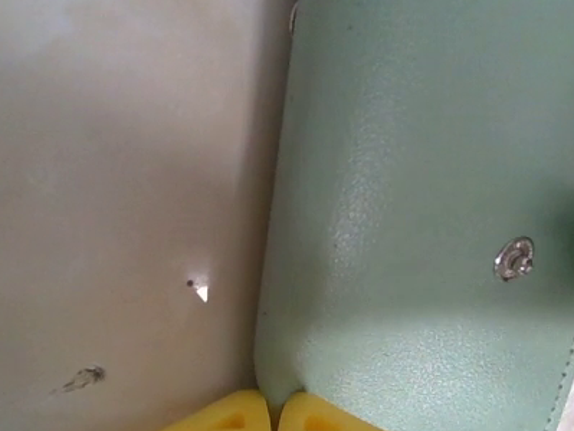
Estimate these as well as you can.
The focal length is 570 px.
Tell me how far into the scene the surface at 215,131 sits, measured from the camera. (in m) Digits only.
0.077
Tell me how far into the scene the surface at 138,407 sits, measured from the camera. (in m) Digits only.
0.083
Tell me how far into the scene the surface at 436,329 sits, measured from the camera. (in m) Digits only.
0.096
Tell me how far into the scene the surface at 163,306 sits, measured from the camera. (in m) Digits only.
0.080
Tell me how far into the scene the surface at 345,372 sits, measured from the camera. (in m) Digits only.
0.091
Tell me how far into the scene the surface at 169,357 sits, measured from the camera. (in m) Digits only.
0.084
distance from camera to the surface at 88,161, in m? Digits only.
0.067
Any idea how far the surface at 215,131 is from the surface at 169,357, in m? Digits only.
0.034
